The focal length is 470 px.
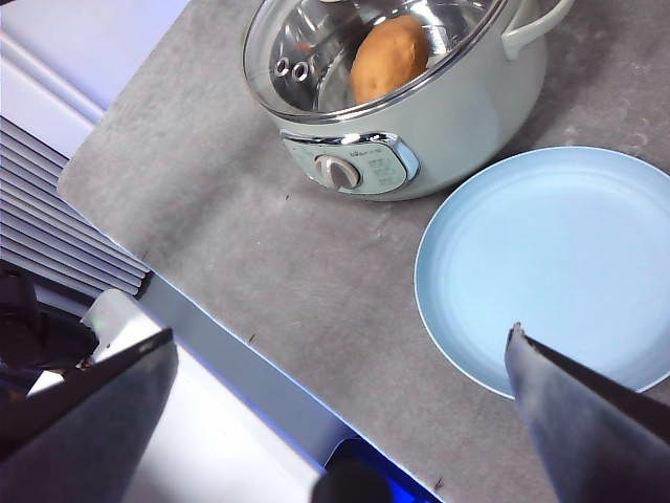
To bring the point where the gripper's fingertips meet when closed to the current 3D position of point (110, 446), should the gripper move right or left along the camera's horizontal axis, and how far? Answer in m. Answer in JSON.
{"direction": "left", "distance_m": 0.048}

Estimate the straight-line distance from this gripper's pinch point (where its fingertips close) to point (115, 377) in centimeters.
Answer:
5.9

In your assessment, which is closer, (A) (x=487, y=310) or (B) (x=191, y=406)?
(A) (x=487, y=310)

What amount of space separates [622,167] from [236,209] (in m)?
0.391

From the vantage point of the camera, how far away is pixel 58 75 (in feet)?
4.197

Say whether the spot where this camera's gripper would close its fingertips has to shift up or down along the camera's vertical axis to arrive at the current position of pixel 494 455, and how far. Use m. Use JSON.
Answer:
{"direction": "down", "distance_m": 0.116}

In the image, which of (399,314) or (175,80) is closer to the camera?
(399,314)

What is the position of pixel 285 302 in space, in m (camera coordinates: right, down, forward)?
(-0.058, 0.052, 0.466)

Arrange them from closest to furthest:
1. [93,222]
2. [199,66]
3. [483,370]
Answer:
[483,370], [93,222], [199,66]

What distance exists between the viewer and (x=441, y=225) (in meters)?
0.403

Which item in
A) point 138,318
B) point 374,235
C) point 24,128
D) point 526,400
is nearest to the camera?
point 526,400

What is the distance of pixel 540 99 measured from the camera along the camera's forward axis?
0.434m

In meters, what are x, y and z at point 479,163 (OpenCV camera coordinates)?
(0.114, -0.072, 0.396)

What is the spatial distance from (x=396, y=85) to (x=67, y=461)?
0.368m

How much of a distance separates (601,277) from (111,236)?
1.929 ft

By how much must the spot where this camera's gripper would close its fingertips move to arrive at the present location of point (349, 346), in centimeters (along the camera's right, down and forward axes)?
(0.5, 5.9, 28.0)

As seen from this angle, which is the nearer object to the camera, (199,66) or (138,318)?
(138,318)

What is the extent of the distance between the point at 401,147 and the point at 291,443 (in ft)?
0.915

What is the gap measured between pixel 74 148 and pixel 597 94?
1.412 meters

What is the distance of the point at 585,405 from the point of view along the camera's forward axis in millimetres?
98

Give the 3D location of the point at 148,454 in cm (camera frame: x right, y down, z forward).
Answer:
(-19.6, 20.5, 47.7)

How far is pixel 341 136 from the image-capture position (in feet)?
1.176

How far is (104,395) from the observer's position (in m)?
0.095

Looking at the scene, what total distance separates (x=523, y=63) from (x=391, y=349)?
0.247 metres

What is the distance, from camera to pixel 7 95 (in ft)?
4.007

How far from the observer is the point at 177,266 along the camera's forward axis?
0.559 meters

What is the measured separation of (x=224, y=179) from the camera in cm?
59.0
